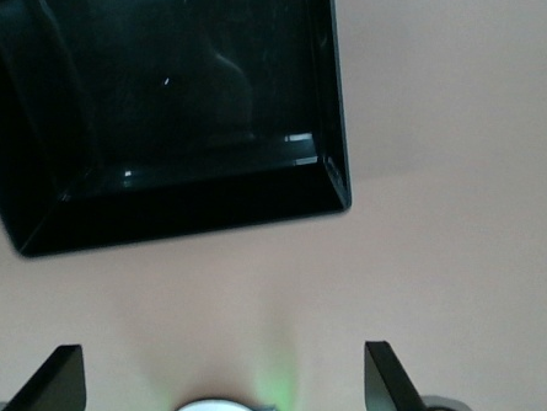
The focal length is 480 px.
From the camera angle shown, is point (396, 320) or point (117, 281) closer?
point (117, 281)

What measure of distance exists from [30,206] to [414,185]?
1.327ft

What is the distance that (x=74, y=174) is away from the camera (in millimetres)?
513

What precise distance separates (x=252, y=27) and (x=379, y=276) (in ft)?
1.08

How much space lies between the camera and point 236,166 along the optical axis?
514 mm

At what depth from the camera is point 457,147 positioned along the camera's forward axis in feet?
1.67

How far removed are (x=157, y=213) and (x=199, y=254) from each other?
0.11m

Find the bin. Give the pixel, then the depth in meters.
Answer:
(137,84), 0.465 meters

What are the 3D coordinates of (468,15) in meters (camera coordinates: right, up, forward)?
(0.184, 0.179, 0.443)

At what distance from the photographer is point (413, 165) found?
0.52 m

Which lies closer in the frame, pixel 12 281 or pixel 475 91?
pixel 475 91

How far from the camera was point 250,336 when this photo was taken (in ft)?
2.08

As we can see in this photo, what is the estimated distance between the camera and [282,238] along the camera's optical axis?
561mm

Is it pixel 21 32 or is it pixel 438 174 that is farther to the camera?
pixel 438 174

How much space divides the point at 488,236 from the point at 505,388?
266 mm

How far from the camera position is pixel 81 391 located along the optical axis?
0.15 meters

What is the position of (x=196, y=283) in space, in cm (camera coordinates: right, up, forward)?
(-9.6, -9.5, 58.8)

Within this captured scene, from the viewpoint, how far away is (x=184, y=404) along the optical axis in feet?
2.28
